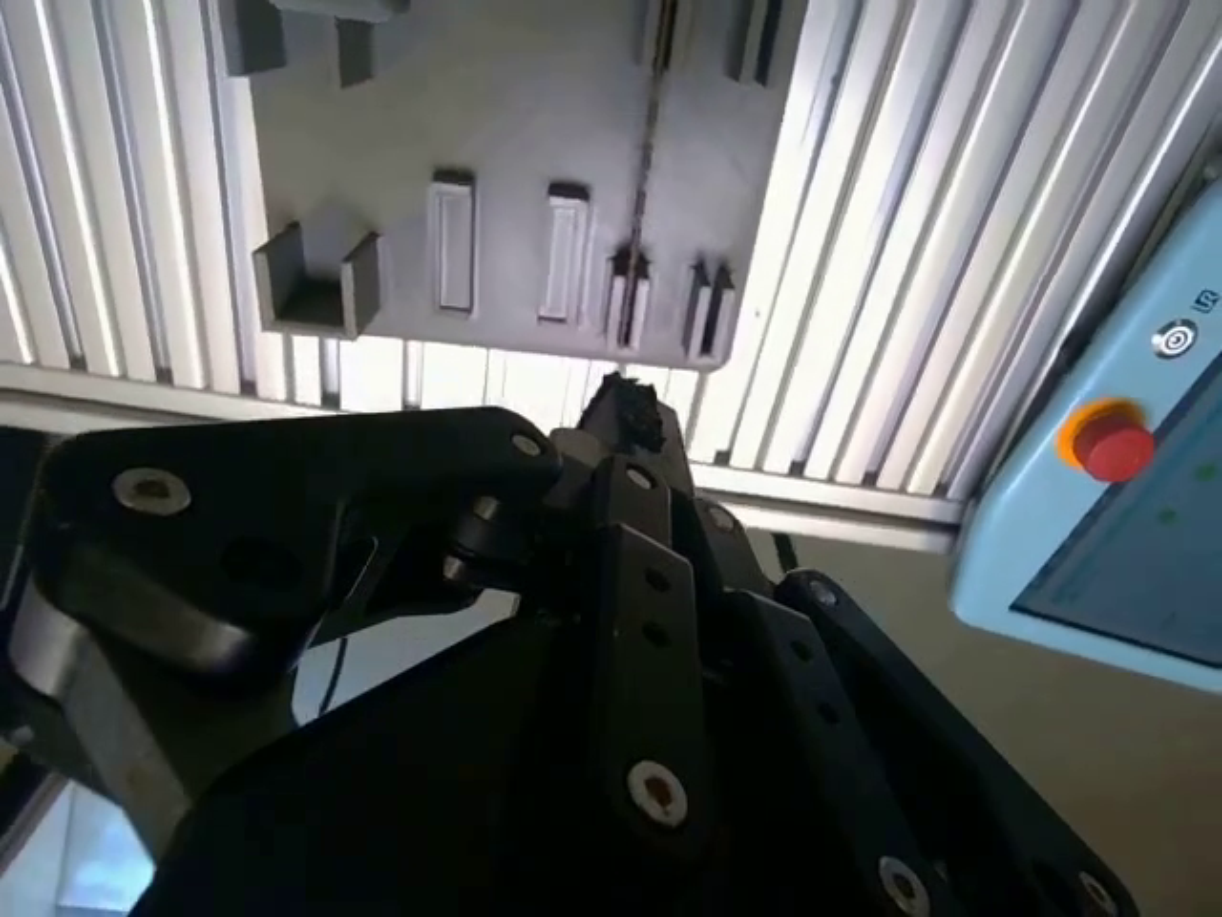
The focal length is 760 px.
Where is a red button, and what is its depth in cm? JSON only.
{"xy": [1114, 447], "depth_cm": 32.3}
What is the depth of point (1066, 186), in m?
0.313
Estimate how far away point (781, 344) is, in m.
0.353
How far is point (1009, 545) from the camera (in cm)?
37.5
